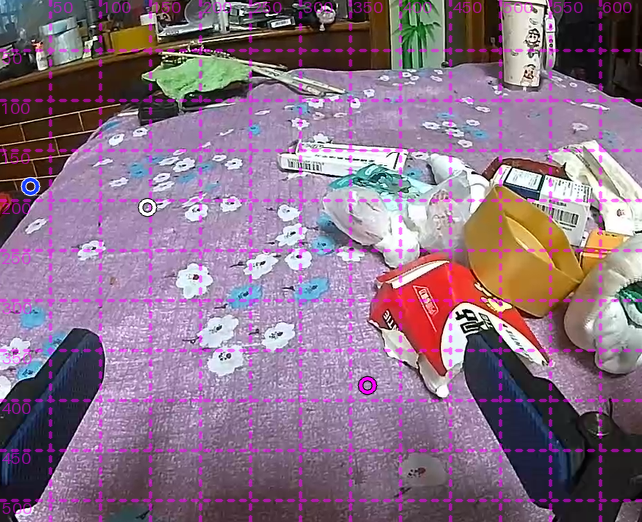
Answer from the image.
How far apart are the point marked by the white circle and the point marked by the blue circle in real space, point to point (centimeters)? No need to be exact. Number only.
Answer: 88
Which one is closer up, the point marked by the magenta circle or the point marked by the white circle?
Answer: point marked by the magenta circle
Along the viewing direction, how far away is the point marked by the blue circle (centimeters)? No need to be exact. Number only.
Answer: 95
